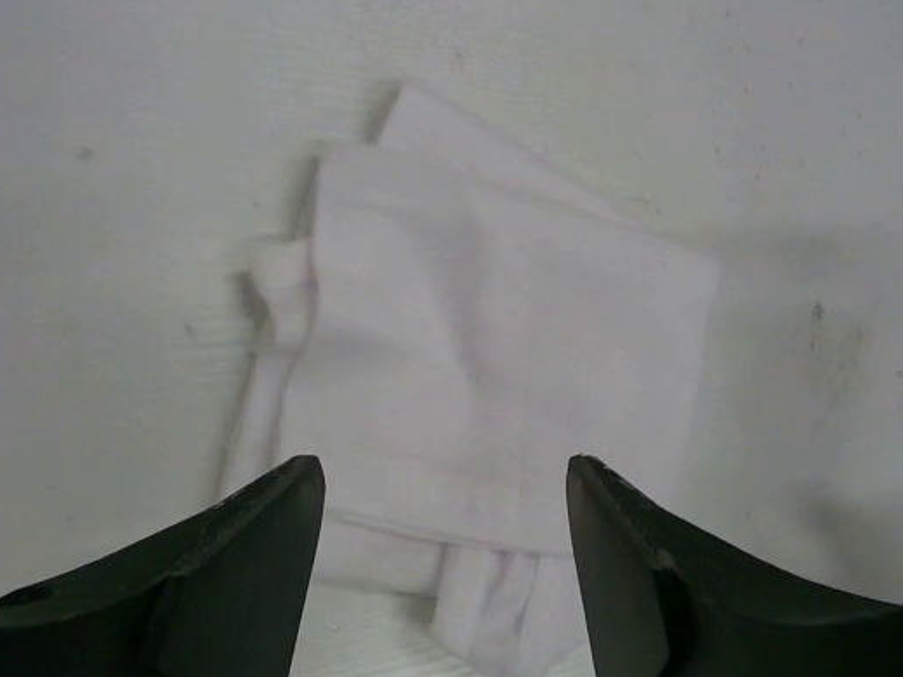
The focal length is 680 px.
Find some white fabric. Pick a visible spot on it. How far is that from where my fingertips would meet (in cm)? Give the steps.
Where the fingertips would meet: pixel (441, 472), depth ≈ 14.9 cm
White fabric: pixel (500, 334), depth ≈ 25.6 cm
Forward = object depth - fingertip depth = 25.6 - 14.9 = 10.7 cm
Right of the fingertips ≈ 1.9 cm
Down from the fingertips ≈ -4.0 cm
Straight-line distance = √(forward² + right² + down²) = √(10.7² + 1.9² + (-4.0)²) = 11.6 cm
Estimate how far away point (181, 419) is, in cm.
22.2
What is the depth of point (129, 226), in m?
0.221
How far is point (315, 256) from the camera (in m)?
0.229
